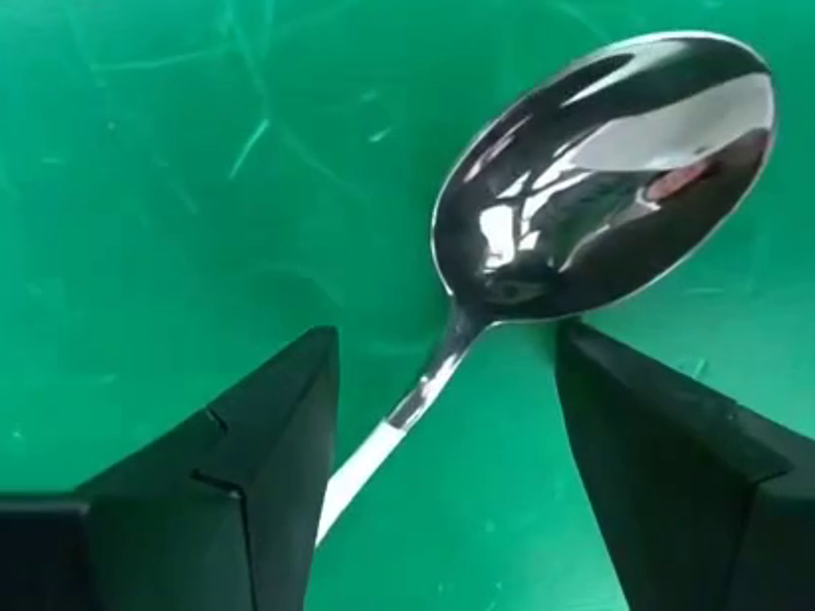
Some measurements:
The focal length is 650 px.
Q: How do I reposition the tool tip sideways and up or down so it's aimed at the spoon at (605, 175)?
[A] 19 mm right and 33 mm down [B] 19 mm right and 33 mm up
A: [B] 19 mm right and 33 mm up
